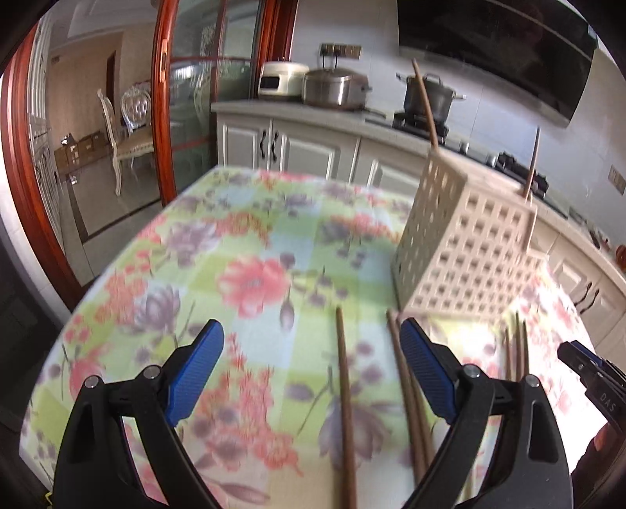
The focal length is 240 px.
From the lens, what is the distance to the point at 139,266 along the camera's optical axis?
0.755 feet

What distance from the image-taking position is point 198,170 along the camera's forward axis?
130.3 cm

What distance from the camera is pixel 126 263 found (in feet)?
0.757

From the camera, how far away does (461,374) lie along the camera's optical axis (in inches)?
2.58

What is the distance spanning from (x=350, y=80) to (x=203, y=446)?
117.7 cm

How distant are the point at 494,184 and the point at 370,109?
1.152 metres

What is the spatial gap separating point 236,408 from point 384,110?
1388mm

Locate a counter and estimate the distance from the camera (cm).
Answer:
(290, 108), 81.4 cm

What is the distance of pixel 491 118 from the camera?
0.791 metres

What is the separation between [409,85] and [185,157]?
3.928 ft

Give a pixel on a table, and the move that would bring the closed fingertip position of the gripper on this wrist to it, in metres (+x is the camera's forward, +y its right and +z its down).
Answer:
(243,243), offset (0.154, -0.083, -0.052)

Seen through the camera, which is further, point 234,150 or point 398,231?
point 234,150

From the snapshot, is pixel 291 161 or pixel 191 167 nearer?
pixel 291 161

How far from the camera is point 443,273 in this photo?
18.7cm

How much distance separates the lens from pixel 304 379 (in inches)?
6.67

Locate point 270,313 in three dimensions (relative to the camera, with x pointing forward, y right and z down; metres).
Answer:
(0.214, -0.037, 0.050)

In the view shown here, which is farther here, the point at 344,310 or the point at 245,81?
the point at 245,81

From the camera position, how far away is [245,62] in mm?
1104

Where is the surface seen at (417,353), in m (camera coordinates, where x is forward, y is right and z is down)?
(0.091, 0.045, 0.041)
